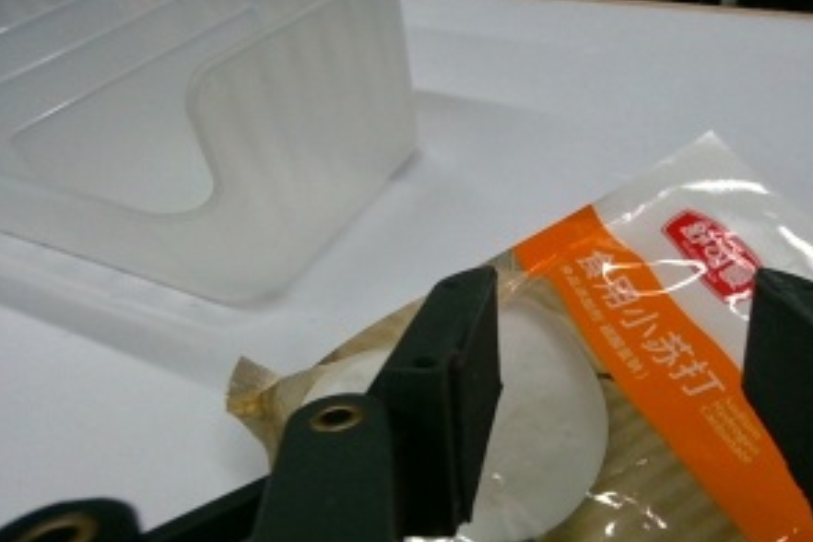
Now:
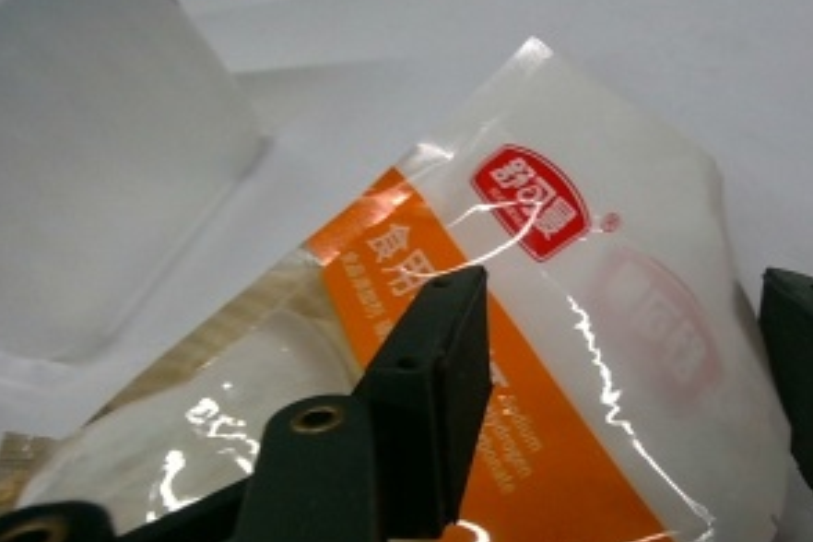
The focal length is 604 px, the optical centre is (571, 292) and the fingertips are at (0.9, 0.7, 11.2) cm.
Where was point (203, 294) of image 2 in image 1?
[374, 273]
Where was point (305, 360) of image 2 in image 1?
[556, 344]
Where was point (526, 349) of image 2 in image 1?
[731, 364]
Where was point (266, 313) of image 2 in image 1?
[504, 299]
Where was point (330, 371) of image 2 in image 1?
[577, 357]
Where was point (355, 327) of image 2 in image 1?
[586, 326]
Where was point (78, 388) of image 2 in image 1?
[255, 332]
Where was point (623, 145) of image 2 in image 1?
[785, 229]
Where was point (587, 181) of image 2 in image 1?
[760, 249]
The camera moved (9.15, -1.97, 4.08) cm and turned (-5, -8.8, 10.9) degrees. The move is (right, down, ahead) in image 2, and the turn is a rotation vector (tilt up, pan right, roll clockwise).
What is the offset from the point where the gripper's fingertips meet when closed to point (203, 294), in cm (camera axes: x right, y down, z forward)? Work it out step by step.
In image 1: (374, 273)
Lens distortion: small
With the camera's turn undone = (374, 273) rotated by (5, 8.8, -10.9) degrees = (466, 250)
Disparity in x = 466 − 203 = 263 px
Pixels from centre = 466 − 571 = -105 px
Depth = (focal length × move right − pixels from centre × move ahead) ÷ disparity = (604 × 9.15 − (-105) × 4.08) ÷ 263 = (5526.6 − (-428.4)) ÷ 263 = 5955 ÷ 263 = 22.6 cm
Right of the camera ≈ -13.9 cm
Down from the camera ≈ 0.1 cm
From the fingertips = (right, down, depth) − fingertips = (-13.9, 0.1, 22.6) − (0.9, 0.7, 11.2) = (-14.8, -0.6, 11.4) cm
If I closed now, would that point be between the fingertips? no
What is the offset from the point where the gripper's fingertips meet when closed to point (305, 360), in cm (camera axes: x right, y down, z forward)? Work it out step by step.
In image 1: (556, 344)
Lens distortion: small
With the camera's turn undone = (556, 344) rotated by (5, 8.8, -10.9) degrees = (654, 285)
Disparity in x = 654 − 305 = 349 px
Pixels from centre = 654 − 571 = 83 px
Depth = (focal length × move right − pixels from centre × move ahead) ÷ disparity = (604 × 9.15 − 83 × 4.08) ÷ 349 = (5526.6 − 338.64) ÷ 349 = 5187.96 ÷ 349 = 14.9 cm
Right of the camera = (x − centre x) × depth ÷ focal length = (305 − 571) × 14.9 ÷ 604 = -6.6 cm
Down from the camera = (y − centre y) × depth ÷ focal length = (360 − 292) × 14.9 ÷ 604 = 1.7 cm
From the fingertips = (right, down, depth) − fingertips = (-6.6, 1.7, 14.9) − (0.9, 0.7, 11.2) = (-7.5, 1.0, 3.7) cm
If I closed now, would that point be between the fingertips? no
